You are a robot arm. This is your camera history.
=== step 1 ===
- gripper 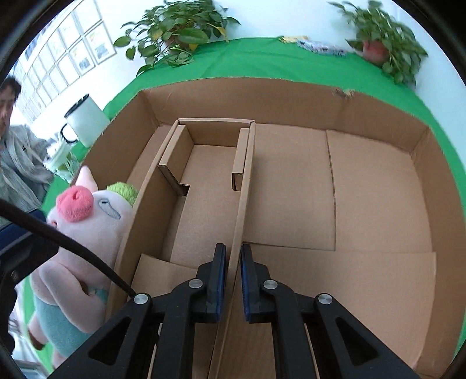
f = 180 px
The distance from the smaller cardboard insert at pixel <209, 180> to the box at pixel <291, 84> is 14 cm.
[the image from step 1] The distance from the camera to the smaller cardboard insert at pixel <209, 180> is 15 cm.
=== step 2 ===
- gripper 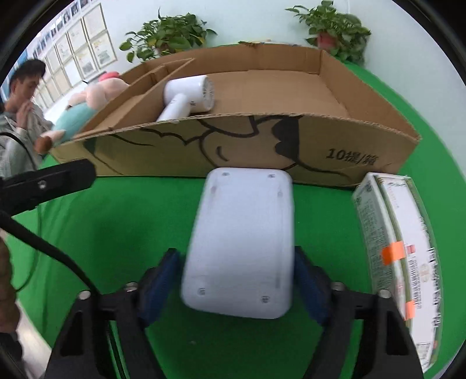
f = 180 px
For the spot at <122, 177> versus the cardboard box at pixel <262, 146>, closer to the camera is the cardboard box at pixel <262, 146>.
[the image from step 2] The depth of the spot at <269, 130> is 10 cm.
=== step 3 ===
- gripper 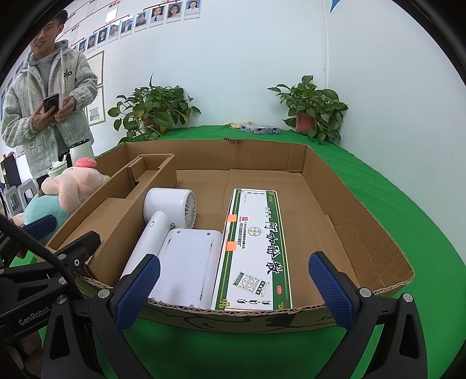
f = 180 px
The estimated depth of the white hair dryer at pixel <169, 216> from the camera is 20 cm.
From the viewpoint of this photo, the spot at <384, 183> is 43 cm away.
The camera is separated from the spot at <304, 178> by 37 cm.
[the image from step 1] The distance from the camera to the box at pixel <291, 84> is 16 cm.
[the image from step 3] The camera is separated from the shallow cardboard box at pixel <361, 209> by 17 cm.
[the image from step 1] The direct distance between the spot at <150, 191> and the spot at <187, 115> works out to 15 cm.
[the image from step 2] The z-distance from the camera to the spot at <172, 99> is 19 cm.
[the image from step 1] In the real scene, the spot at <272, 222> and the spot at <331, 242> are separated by 6 cm, point to point.
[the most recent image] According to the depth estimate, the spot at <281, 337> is 12 cm from the camera.
